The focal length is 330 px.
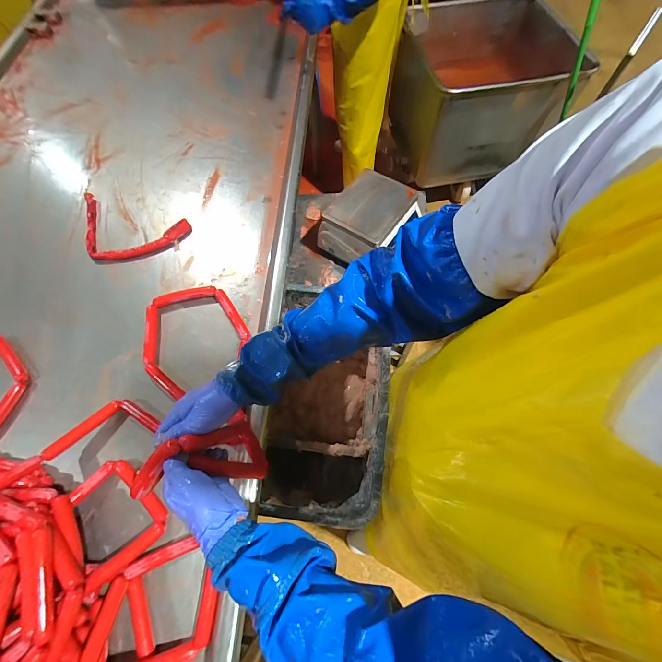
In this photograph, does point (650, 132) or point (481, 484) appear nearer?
point (650, 132)

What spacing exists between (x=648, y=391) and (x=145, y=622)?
2.274 ft

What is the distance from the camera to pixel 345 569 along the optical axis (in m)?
1.20

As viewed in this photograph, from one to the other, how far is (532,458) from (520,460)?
1.2 centimetres

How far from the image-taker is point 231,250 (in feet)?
2.70

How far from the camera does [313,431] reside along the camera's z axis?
0.88 meters

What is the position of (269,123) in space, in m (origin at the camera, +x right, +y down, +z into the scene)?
(-0.189, -0.643, 1.008)

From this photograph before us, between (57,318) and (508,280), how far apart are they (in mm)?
936

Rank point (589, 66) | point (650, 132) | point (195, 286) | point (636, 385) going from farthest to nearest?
1. point (589, 66)
2. point (195, 286)
3. point (650, 132)
4. point (636, 385)

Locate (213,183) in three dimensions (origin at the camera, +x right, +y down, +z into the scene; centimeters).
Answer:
(-32.8, -41.2, 91.0)

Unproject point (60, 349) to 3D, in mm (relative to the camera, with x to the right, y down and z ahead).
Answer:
(-614, 42, 739)

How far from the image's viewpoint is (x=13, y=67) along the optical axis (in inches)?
46.47

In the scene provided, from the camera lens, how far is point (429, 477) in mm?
333

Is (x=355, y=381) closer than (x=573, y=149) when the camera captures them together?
No

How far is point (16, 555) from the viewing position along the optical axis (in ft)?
1.56

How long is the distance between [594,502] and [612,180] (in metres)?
0.18

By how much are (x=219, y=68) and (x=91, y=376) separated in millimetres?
1159

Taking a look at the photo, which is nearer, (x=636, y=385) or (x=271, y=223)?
(x=636, y=385)

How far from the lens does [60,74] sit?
4.020 feet

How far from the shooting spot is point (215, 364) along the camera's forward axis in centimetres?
69.3

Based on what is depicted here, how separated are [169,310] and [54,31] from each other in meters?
1.47

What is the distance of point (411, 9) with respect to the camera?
57.14 inches

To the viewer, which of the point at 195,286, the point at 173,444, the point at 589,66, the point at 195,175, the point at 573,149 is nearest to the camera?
the point at 573,149
